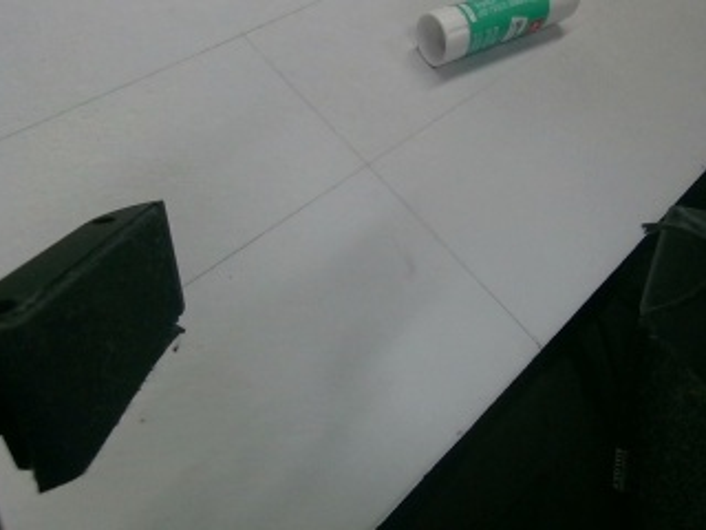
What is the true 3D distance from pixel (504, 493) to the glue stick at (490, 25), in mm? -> 215 mm.
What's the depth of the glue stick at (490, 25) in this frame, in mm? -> 234 mm.
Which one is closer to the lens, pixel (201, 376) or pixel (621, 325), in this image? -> Pixel (201, 376).
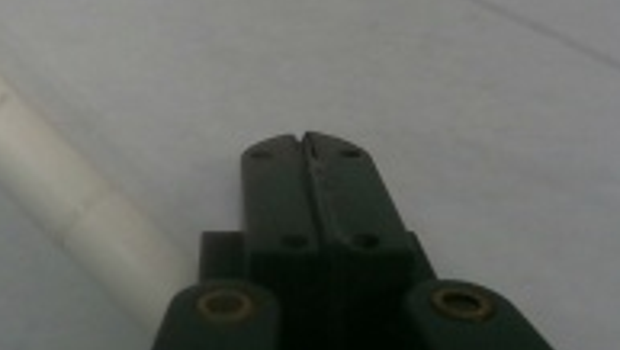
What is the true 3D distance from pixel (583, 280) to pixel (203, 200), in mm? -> 61 mm.
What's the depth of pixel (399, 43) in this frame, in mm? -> 119 mm.
